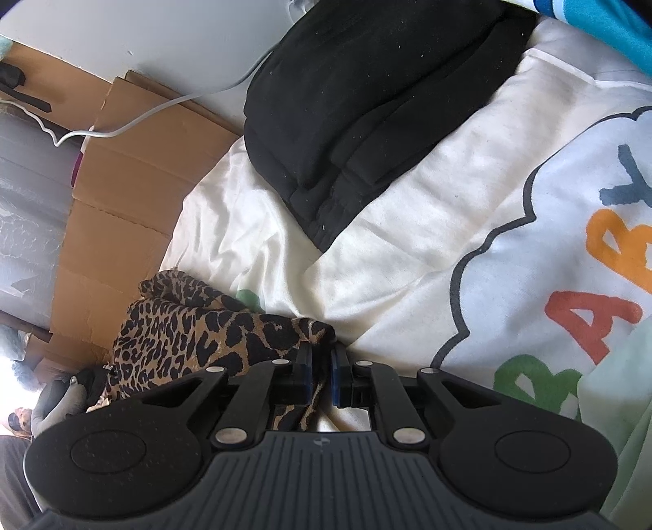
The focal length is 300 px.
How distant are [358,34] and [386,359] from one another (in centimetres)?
23.6

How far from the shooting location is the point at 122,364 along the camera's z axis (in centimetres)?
30.2

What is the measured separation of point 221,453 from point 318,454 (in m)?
0.019

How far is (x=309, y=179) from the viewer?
187mm

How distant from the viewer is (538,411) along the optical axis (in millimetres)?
55

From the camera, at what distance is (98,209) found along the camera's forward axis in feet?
1.353

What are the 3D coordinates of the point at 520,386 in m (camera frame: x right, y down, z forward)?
(0.076, 0.043, 0.093)

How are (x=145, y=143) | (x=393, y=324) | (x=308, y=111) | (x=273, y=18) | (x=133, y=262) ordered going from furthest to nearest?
(x=133, y=262), (x=145, y=143), (x=273, y=18), (x=308, y=111), (x=393, y=324)

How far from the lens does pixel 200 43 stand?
0.292m

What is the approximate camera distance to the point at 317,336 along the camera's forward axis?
15.3cm

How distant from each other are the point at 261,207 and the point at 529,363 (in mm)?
219

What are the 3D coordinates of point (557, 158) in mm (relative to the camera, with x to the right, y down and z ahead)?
(105, -51, 97)

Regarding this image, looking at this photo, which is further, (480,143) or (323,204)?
(323,204)

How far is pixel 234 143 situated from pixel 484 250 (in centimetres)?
40.4

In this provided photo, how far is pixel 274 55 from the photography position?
297mm

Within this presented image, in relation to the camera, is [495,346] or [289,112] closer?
[495,346]

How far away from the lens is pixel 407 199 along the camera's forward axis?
0.156 meters

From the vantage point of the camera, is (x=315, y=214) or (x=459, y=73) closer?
(x=459, y=73)

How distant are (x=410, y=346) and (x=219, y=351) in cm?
13.3

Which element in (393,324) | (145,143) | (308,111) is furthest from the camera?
(145,143)

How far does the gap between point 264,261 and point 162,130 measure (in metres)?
0.303

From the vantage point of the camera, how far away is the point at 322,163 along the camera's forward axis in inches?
6.90

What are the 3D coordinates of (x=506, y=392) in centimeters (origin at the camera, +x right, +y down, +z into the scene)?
(7.2, 4.6, 9.6)
